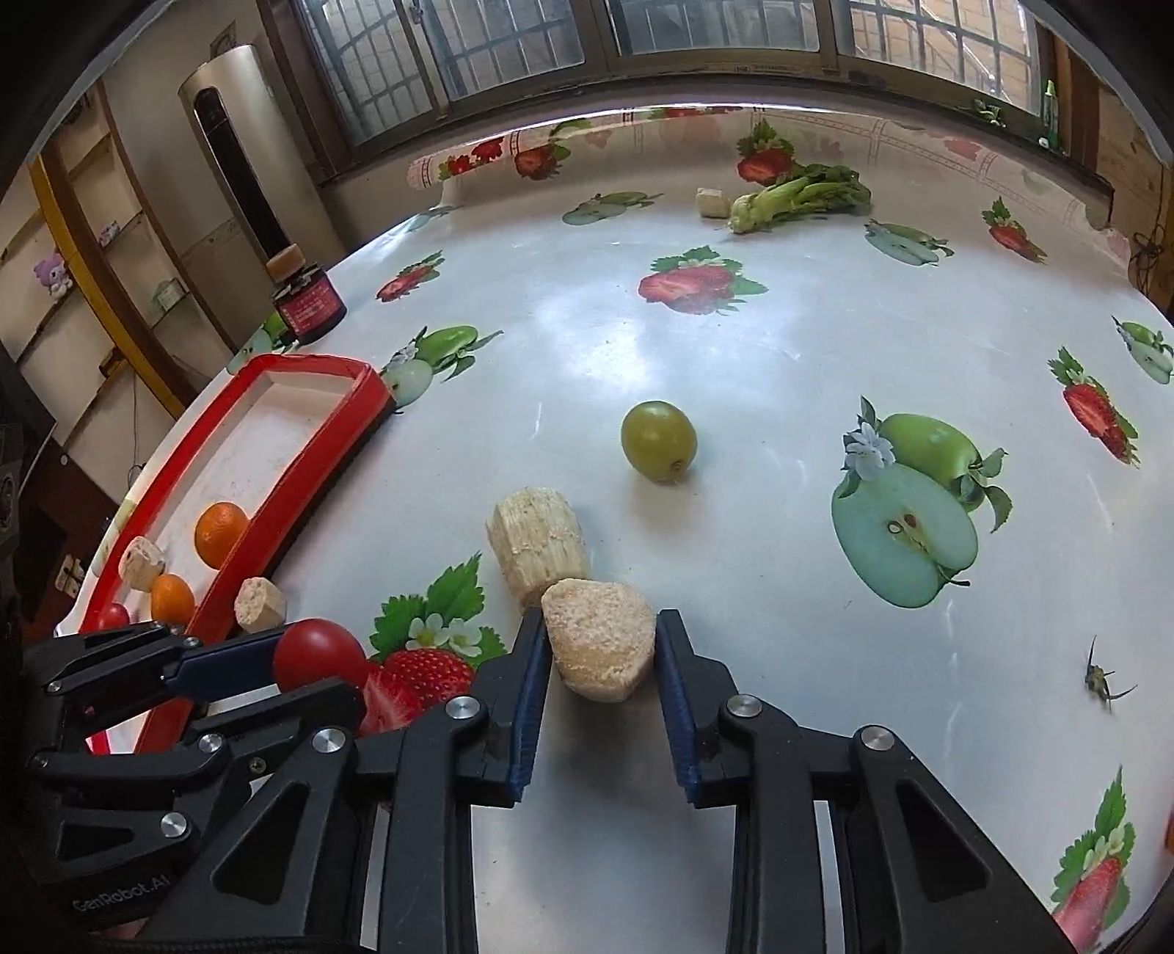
**Would you say the green grape-like fruit at [659, 441] is wider than 1.5 centimeters? True or false?**
True

**What is the true 3D distance from the green grape-like fruit at [659, 441] to the beige sugarcane chunk at [599, 637]? In centimeters, please. Leave out the unit.**
7.0

**Report the depth value at the leafy vegetable at [800, 197]. In centimeters, please. Leave out the unit.**
26.8

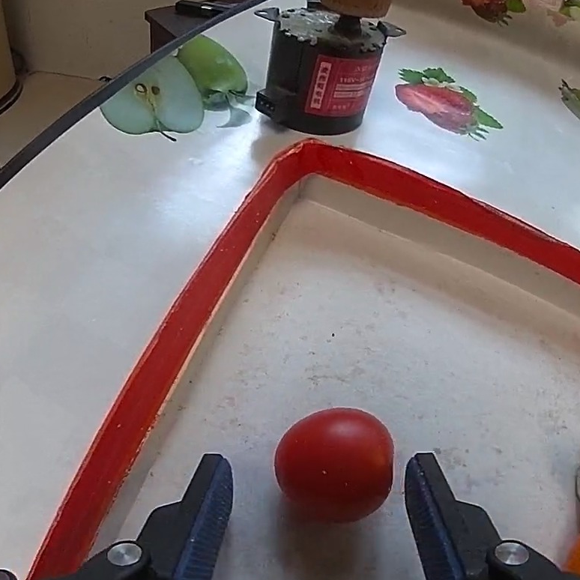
**Would you say the tomato at [334, 464] is wider than 4.2 centimeters? True or false?**
False

**What is the true 3D distance from the motor at [332, 69] to the tray at [161, 349]? In centimeters, please. Leave out the unit.**
15.9

**Report the depth value at the tomato at [334, 464]. In centimeters, please. Leave out the unit.**
11.2

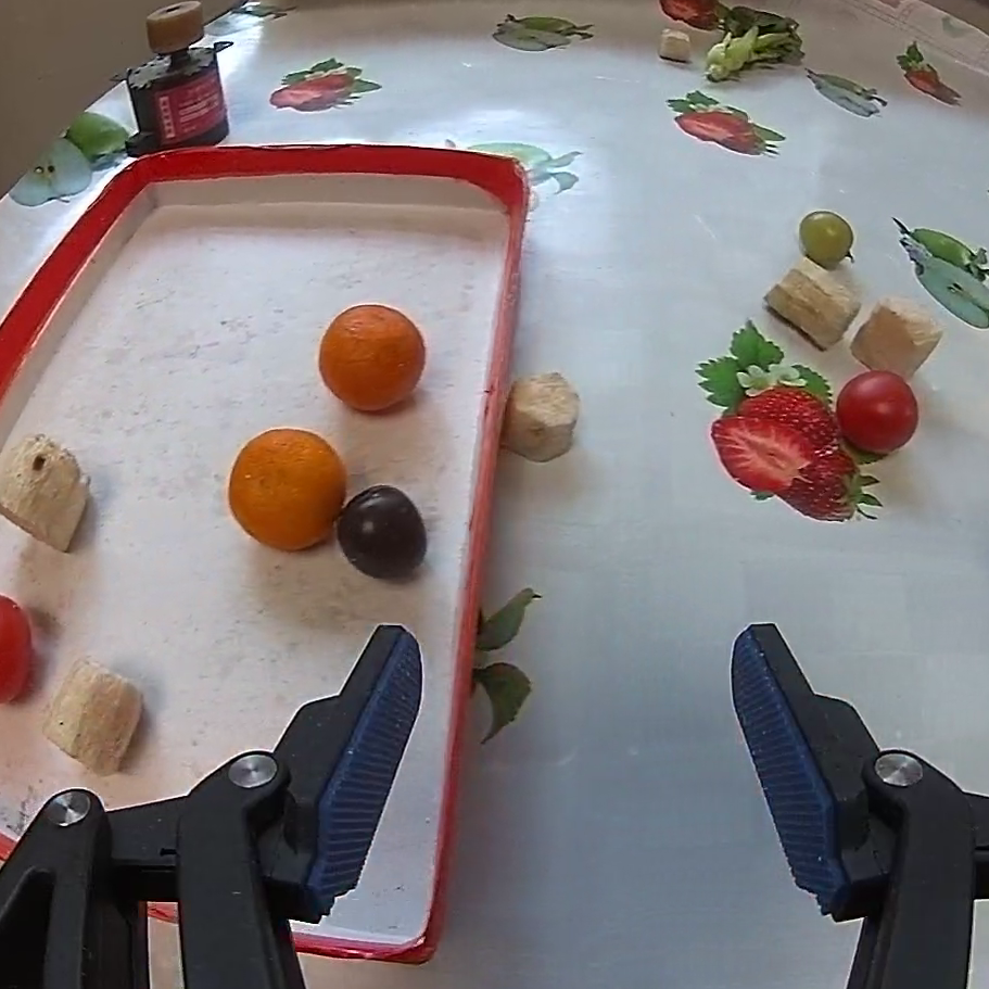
**Would you say the dark plum at [383, 531] is wider than 5 centimeters? True or false?**
False

**What is the true 3D distance from the red-rimmed tray at [445, 261] to the cork lid at [174, 29]? In centimeters, please. Leave out the unit.**
22.0

**Report the depth value at the dark plum at [383, 531]. In centimeters, please. Leave out the unit.**
17.3

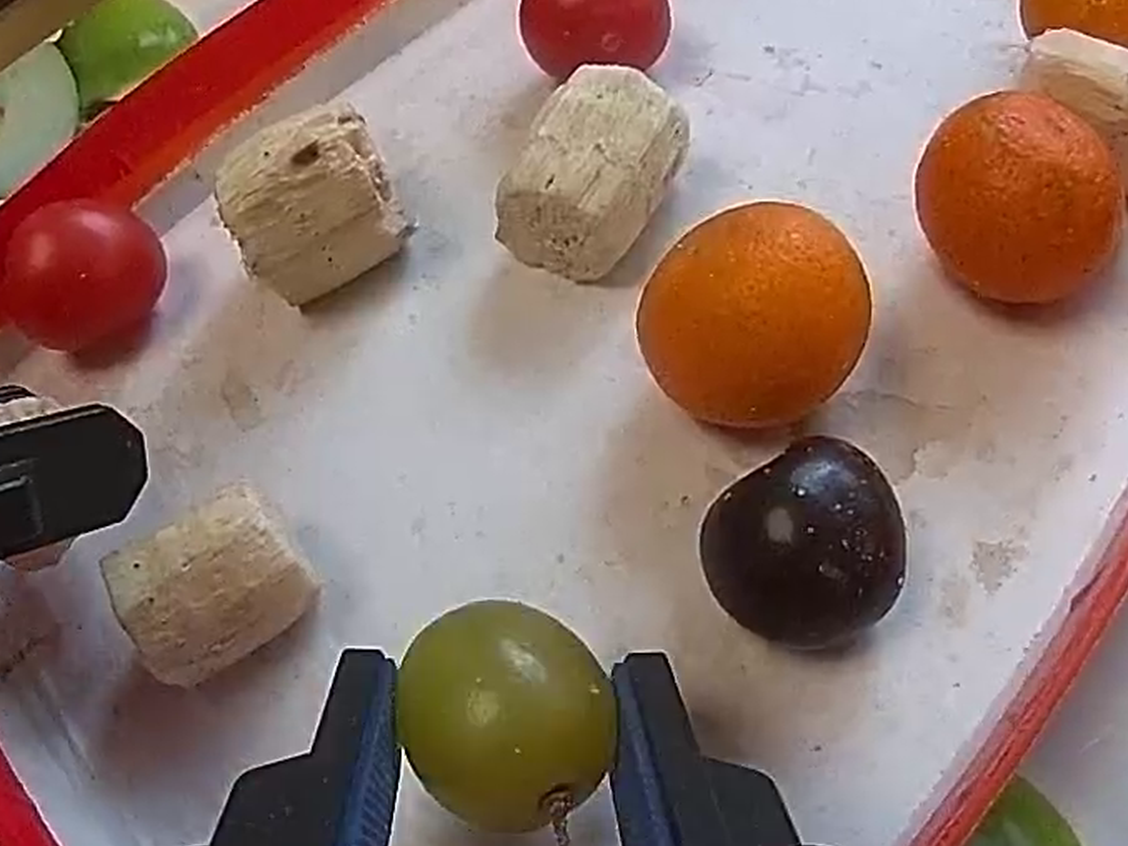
**What is the true 3D distance from the green fruit at [507, 713] to the dark plum at [803, 542]? In centimeters, please. Leave out the unit.**
4.5

**Report the depth value at the dark plum at [803, 542]. In centimeters, please. Leave out the unit.**
12.5

